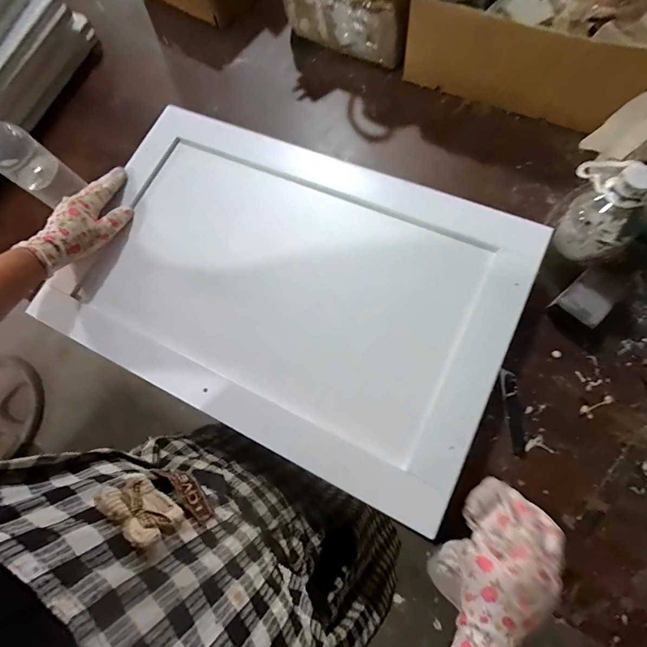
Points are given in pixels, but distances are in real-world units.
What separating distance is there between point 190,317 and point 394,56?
0.48 m

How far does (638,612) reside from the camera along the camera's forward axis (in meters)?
0.35

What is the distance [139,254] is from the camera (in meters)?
0.47

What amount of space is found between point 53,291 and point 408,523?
1.665ft

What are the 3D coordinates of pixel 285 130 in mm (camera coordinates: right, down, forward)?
(-61, -310, 574)

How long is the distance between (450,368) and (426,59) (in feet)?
1.42

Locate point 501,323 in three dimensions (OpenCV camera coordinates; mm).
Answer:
(190, 0, 381)

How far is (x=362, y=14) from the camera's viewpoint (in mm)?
501

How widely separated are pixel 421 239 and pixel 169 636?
0.40m

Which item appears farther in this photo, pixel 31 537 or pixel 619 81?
pixel 619 81

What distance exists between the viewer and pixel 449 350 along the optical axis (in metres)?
0.39

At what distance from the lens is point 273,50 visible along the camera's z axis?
594 mm

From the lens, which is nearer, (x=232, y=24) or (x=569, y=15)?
(x=569, y=15)

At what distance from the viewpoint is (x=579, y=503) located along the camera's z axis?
1.235 ft

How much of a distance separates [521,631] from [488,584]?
40mm

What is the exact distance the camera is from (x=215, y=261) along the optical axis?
0.46 m

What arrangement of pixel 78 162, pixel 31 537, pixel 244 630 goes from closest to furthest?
1. pixel 31 537
2. pixel 244 630
3. pixel 78 162

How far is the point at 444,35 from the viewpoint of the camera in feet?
1.50

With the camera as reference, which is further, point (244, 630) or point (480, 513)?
point (480, 513)

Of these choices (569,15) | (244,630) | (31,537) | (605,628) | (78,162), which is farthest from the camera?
(78,162)

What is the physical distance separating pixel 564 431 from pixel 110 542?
43.5 centimetres

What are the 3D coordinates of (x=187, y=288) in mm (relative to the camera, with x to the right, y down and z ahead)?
(-172, -44, 450)

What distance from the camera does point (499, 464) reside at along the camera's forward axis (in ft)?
1.30
